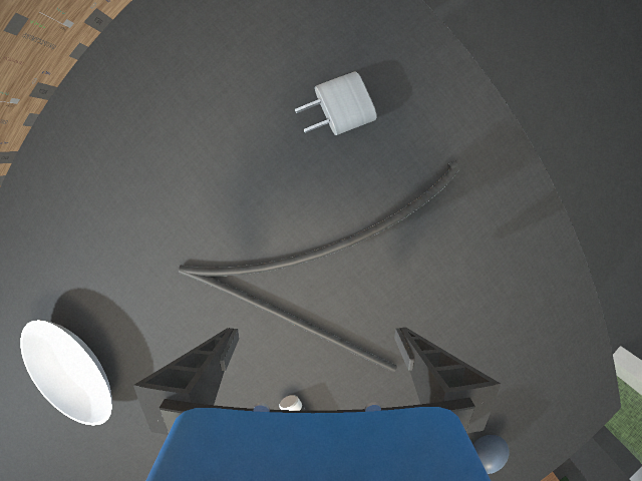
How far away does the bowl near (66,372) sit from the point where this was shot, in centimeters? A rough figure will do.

21 cm

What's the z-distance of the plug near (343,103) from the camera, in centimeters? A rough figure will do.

16 cm

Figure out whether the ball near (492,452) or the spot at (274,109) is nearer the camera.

the spot at (274,109)

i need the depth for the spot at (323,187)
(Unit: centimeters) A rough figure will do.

19 cm

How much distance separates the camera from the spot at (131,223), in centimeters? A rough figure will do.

19 cm

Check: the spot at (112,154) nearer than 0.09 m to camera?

no

